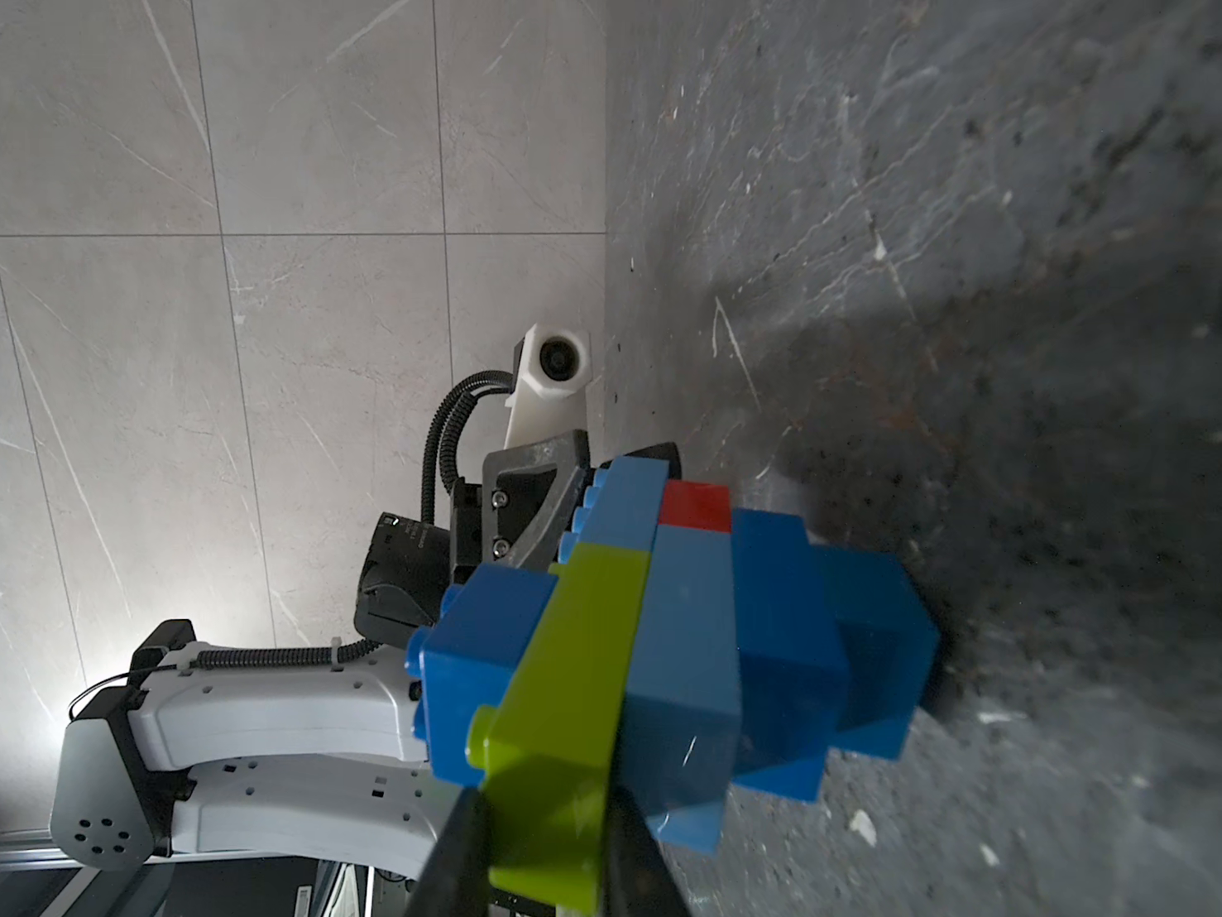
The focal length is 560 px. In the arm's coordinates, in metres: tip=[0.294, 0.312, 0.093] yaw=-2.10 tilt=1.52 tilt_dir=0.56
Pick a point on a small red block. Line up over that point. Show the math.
Small red block: pixel (695, 505)
Spot straight below the gripper: (1039, 802)
Error right in the image ≈ -0.039 m
Error up in the image ≈ 0.049 m
Image right, in the arm's axes = (cos(yaw), sin(yaw)) = (cos(-2.10), sin(-2.10)) = (-0.505, -0.863)
Image up, in the arm's axes = (-sin(yaw), cos(yaw)) = (0.863, -0.505)
Move = error right × image right + error up × image up = -0.039 × (-0.505, -0.863) + 0.049 × (0.863, -0.505) = (0.062, 0.009) m
Goal = tip + move = (0.294, 0.312) + (0.062, 0.009) = (0.356, 0.321) m
Length of the move = √(0.062² + 0.009²) = 0.063 m
Lined up to begin with (within 0.02 m)? 0.063 ≥ 0.02, so no
